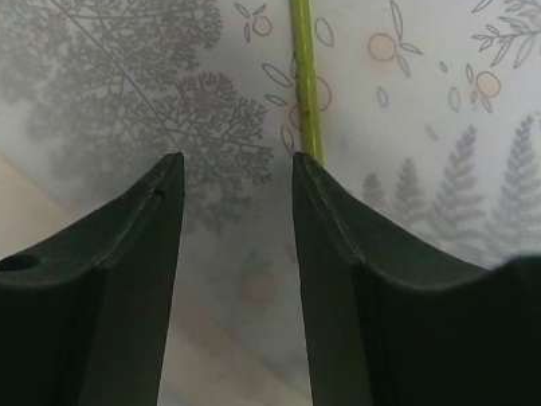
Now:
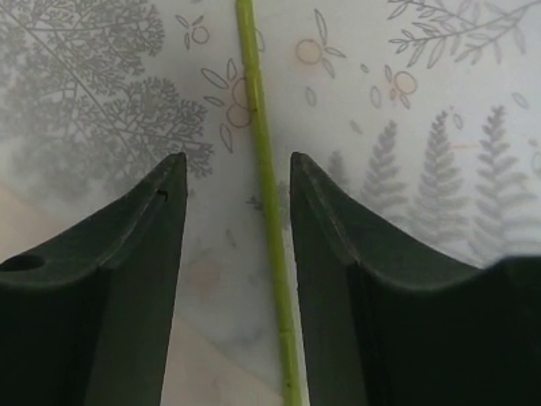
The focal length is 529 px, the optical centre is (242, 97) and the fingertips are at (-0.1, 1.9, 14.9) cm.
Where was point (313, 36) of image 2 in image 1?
[387, 30]
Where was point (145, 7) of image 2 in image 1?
out of view
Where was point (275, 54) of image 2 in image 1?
[345, 49]
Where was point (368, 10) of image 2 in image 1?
[450, 1]
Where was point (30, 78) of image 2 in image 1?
[72, 71]
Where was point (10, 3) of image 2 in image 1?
out of view
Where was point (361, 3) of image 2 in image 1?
out of view
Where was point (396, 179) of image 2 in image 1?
[474, 190]
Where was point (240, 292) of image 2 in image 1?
[296, 308]
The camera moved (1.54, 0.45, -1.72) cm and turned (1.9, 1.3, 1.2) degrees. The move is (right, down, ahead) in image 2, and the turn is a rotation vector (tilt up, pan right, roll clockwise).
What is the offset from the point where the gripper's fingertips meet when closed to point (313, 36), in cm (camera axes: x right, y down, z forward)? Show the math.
In image 1: (387, 30)
Lens distortion: small
Without the rotation = (387, 30) rotated by (-1.9, -1.3, -1.2) degrees = (372, 45)
Shift in x = 372 − 313 = 59 px
Pixels from centre = 372 − 242 = 130 px
Depth = (focal length × move right − pixels from centre × move ahead) / shift = (529 × 1.54 − 130 × (-1.72)) / 59 = (814.66 − (-223.6)) / 59 = 1038.26 / 59 = 17.6 cm
Right of the camera = (x − centre x) × depth / focal length = (313 − 242) × 17.6 / 529 = 2.4 cm
Down from the camera = (y − centre y) × depth / focal length = (36 − 97) × 17.6 / 529 = -2.0 cm
Offset = (right, down, depth) − fingertips = (2.4, -2.0, 17.6) − (-0.1, 1.9, 14.9) = (2.5, -3.9, 2.7) cm
Between the fingers? no
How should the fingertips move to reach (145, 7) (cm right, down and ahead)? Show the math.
In image 1: out of view, so can't triangulate
Depth by eye ≈ 16.9 cm
Right of the camera = (x − centre x) × depth / focal length = (145 − 242) × 16.9 / 529 = -3.1 cm
Down from the camera = (y − centre y) × depth / focal length = (7 − 97) × 16.9 / 529 = -2.9 cm
Offset = (right, down, depth) − fingertips = (-3.1, -2.9, 16.9) − (-0.1, 1.9, 14.9) = (-3.0, -4.8, 2.0) cm
Between the fingers? no
